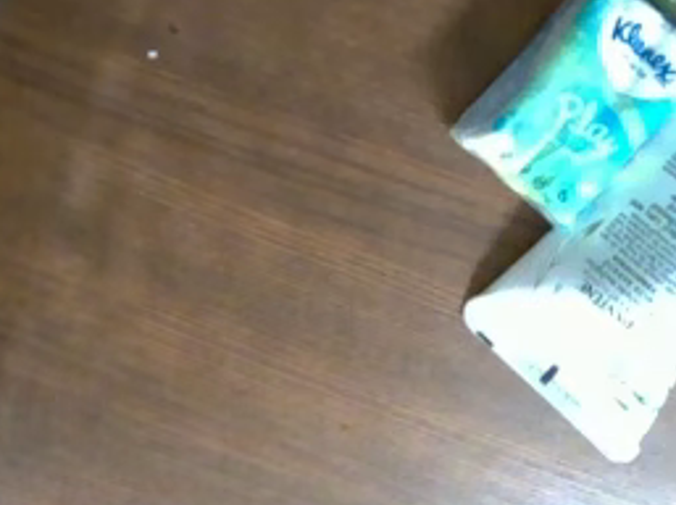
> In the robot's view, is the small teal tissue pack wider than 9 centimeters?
no
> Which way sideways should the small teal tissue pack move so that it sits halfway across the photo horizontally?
left
